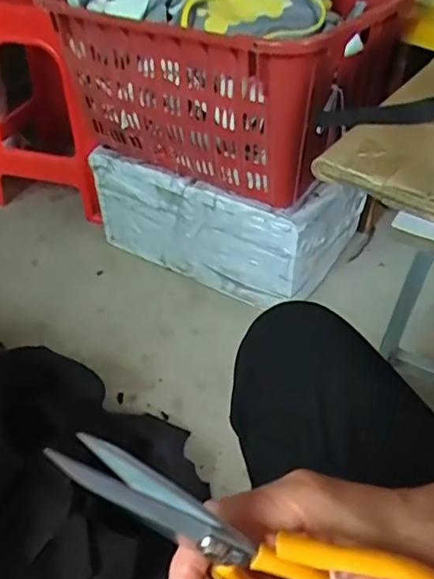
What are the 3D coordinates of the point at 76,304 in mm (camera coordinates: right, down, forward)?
(-278, 30, 1159)

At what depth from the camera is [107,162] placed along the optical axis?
112.4 centimetres

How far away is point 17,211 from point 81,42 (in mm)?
490

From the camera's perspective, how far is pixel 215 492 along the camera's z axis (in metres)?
0.883

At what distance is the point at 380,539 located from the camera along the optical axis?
0.248 meters

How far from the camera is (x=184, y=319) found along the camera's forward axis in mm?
1115

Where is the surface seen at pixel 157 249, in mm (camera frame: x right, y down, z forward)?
(-123, -84, 1222)

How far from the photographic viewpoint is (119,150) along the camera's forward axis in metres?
1.126

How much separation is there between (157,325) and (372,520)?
0.872 m

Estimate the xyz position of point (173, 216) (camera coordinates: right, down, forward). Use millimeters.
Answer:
(-83, -141, 1133)

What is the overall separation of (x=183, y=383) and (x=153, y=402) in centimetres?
6.6

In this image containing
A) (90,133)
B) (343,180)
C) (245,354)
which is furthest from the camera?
(90,133)

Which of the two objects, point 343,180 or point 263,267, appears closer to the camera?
point 343,180

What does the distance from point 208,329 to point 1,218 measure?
0.577 metres

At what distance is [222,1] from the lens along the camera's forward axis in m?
0.878

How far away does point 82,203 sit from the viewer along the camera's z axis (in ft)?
4.333

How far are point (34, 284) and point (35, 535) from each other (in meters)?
0.603

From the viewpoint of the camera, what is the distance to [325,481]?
0.866ft

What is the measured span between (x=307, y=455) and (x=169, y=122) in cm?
68.4

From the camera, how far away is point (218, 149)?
3.186 feet

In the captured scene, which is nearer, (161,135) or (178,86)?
(178,86)

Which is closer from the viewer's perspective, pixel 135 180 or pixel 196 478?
pixel 196 478

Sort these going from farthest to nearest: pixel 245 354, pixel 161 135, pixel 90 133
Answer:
pixel 90 133
pixel 161 135
pixel 245 354
